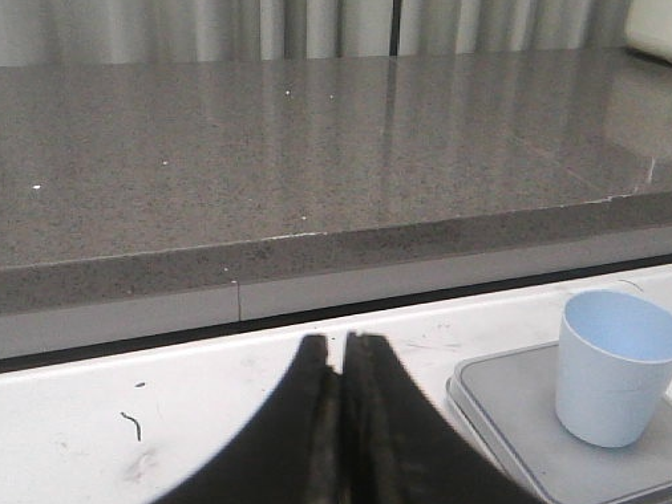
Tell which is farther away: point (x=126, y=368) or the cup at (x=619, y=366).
I'd go with point (x=126, y=368).

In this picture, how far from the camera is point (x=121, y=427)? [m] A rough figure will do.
Close to 0.49 metres.

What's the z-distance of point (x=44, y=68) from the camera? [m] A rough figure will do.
That's 1.03 metres.

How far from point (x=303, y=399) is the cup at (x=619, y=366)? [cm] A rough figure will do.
My estimate is 34 centimetres.

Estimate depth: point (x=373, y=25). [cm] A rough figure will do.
Point (x=373, y=25) sits about 116 centimetres away.

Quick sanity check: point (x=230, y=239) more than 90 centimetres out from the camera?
No.

